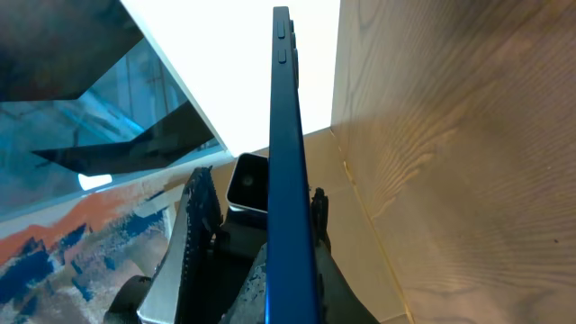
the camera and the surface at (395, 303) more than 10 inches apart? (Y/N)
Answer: Y.
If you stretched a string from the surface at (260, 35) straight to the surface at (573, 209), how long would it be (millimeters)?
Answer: 523 millimeters.
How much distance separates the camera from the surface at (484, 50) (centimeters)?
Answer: 26.6 centimeters.
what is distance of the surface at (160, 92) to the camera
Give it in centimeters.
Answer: 69.5 centimeters.
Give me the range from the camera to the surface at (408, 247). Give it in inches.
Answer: 24.8 inches.
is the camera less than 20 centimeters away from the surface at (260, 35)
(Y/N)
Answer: N.
